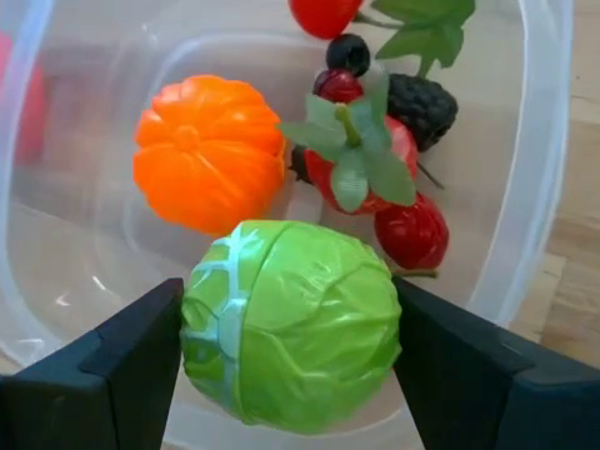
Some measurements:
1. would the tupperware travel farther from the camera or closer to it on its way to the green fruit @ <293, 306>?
closer
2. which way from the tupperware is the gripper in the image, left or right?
right
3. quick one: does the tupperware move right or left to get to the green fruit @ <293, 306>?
right
